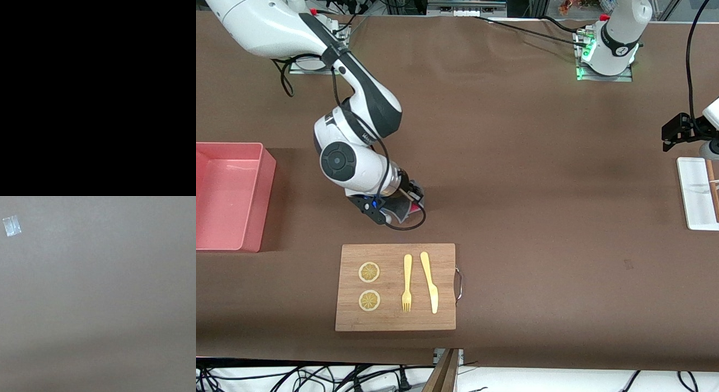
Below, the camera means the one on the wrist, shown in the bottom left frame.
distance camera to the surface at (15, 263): 20.8 inches
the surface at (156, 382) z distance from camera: 22.3 inches
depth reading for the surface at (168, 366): 22.4 inches
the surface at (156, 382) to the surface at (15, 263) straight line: 12.5 inches
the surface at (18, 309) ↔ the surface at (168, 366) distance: 10.9 inches
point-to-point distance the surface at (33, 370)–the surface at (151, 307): 9.0 inches
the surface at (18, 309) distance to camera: 20.9 inches
